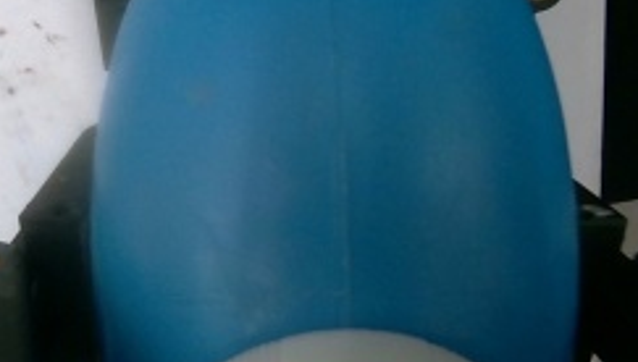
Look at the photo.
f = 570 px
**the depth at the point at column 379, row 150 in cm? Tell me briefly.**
Looks like 6.8 centimetres.

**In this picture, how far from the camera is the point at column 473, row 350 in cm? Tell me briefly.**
Looks like 7.0 centimetres.

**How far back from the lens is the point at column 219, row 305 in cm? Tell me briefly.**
6.6 centimetres.

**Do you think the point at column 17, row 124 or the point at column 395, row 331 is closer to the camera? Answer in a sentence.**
The point at column 395, row 331 is nearer the lens.

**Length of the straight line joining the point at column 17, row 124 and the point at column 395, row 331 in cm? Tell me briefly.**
Roughly 29.1 centimetres.

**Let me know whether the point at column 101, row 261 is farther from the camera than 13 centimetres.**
no

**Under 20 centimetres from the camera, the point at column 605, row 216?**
yes

